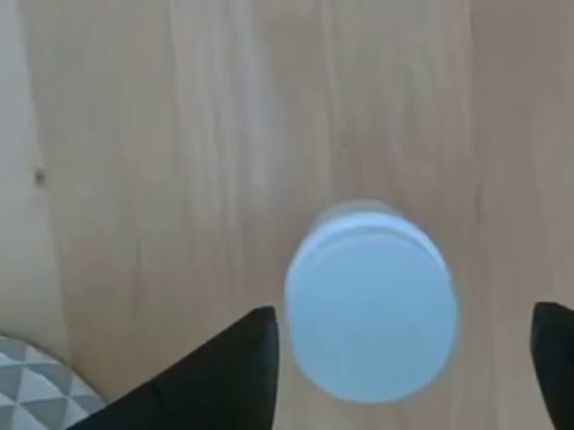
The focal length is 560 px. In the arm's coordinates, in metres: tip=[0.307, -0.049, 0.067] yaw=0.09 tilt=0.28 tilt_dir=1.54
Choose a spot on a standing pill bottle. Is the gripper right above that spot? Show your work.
Standing pill bottle: pixel (370, 304)
Spot straight below the gripper: (399, 317)
Gap right in the picture ~ -0.006 m
Gap up in the picture ~ 0.003 m
Picture right, in the arm's axes = (cos(yaw), sin(yaw)) = (cos(0.09), sin(0.09)) = (0.996, 0.090)
Picture up, in the arm's axes = (-sin(yaw), cos(yaw)) = (-0.090, 0.996)
Move = gap right * picture right + gap up * picture up = -0.006 * (0.996, 0.090) + 0.003 * (-0.090, 0.996) = (-0.006, 0.002) m
Goal = tip + move = (0.307, -0.049) + (-0.006, 0.002) = (0.301, -0.047) m
Distance to move = sqrt((-0.006)**2 + 0.002**2) = 0.006 m
Lined up (within 0.02 m)? 0.006 < 0.02, so yes
